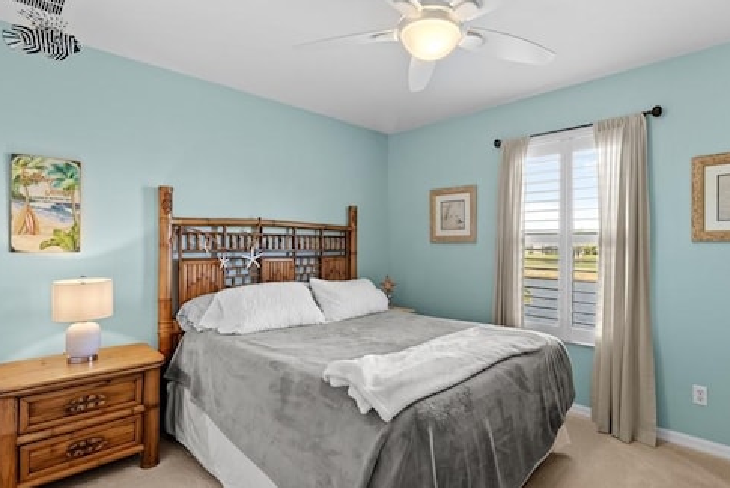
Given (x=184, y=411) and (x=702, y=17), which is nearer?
(x=702, y=17)

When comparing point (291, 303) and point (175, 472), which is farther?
point (291, 303)

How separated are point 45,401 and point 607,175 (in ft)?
12.2

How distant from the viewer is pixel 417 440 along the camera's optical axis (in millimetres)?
1416

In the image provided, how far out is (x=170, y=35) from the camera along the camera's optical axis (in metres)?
2.65

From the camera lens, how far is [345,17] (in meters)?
2.34

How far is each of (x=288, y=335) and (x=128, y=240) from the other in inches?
50.9

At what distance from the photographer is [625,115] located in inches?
112

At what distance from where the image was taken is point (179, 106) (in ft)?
10.5

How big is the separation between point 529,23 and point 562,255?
1.75m

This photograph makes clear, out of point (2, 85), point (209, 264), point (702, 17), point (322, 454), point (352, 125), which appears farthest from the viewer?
point (352, 125)

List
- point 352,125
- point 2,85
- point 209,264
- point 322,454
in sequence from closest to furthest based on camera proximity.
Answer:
1. point 322,454
2. point 2,85
3. point 209,264
4. point 352,125

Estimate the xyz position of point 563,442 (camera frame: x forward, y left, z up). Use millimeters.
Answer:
(2457, -1275, -1265)

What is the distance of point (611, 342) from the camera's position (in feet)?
9.12

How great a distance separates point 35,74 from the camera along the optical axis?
267cm

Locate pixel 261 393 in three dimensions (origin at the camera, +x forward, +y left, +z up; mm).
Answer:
(2046, 502, -743)

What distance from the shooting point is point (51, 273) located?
2673mm

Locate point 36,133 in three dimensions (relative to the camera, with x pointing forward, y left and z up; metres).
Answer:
(2.66, 1.95, 0.66)

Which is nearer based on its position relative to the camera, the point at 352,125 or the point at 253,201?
the point at 253,201

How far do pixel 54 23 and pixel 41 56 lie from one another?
263mm

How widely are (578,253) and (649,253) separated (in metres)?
0.51

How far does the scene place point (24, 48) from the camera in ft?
8.24

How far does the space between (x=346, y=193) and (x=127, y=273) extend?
212cm
